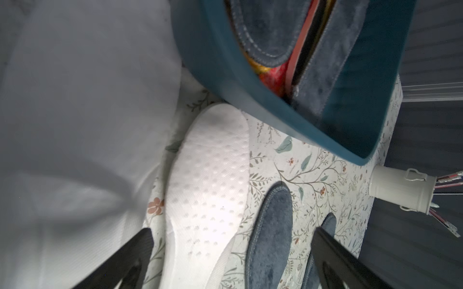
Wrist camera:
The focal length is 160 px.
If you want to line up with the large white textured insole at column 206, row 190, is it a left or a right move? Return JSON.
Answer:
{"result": "left"}
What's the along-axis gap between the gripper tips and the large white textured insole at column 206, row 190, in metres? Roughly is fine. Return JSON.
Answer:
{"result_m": 0.05}
